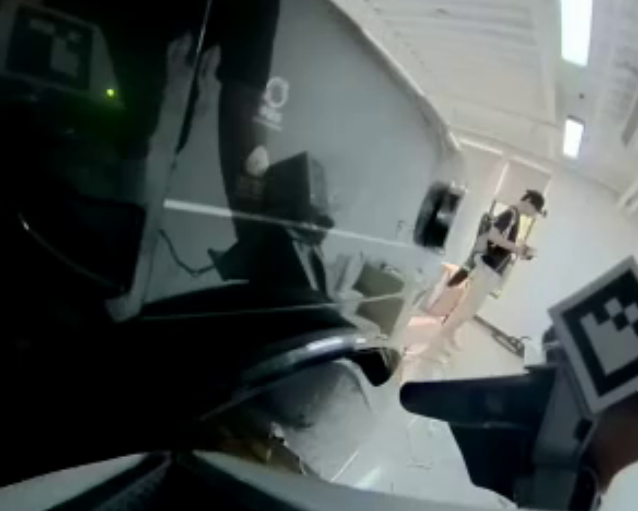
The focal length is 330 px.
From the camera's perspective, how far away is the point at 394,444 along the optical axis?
69.94 inches

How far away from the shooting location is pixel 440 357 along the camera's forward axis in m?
3.335

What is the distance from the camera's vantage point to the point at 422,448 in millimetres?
1858

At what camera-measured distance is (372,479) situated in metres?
1.438

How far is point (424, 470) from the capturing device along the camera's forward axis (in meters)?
1.683

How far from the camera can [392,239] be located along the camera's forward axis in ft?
0.802

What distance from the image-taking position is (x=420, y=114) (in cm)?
22.1
